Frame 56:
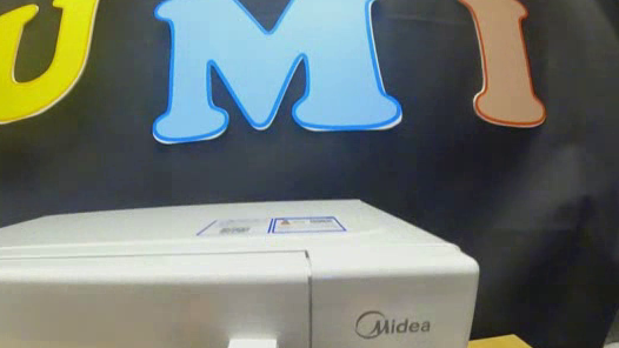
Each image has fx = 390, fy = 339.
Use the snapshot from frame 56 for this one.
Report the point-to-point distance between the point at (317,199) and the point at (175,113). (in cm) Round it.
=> 25 cm.
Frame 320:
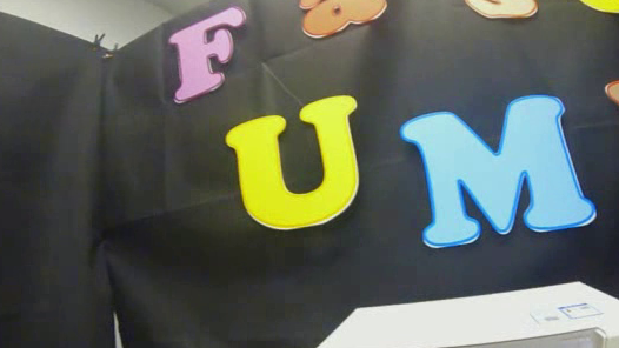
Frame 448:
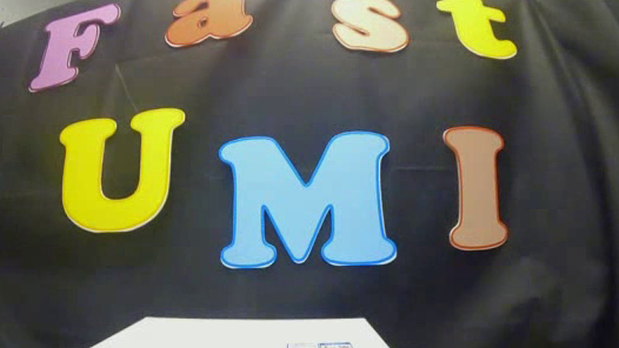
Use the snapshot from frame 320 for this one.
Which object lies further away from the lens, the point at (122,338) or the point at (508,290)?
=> The point at (122,338).
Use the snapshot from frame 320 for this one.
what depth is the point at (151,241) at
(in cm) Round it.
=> 91 cm.
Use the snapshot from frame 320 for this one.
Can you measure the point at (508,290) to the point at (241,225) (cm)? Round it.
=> 59 cm.
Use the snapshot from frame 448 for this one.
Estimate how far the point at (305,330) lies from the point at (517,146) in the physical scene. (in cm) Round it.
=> 65 cm.
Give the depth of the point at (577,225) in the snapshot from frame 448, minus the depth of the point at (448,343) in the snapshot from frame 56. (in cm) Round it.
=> 56 cm.
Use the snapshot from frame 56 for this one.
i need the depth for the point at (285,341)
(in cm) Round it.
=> 13 cm.
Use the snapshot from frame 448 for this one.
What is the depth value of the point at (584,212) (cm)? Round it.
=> 70 cm.
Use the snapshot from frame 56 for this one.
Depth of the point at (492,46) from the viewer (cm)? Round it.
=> 54 cm.
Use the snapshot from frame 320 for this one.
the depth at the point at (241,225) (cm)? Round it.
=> 85 cm.
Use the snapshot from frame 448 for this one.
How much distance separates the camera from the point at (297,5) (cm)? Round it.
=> 90 cm.
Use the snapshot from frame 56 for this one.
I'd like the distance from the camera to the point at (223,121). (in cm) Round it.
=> 54 cm.
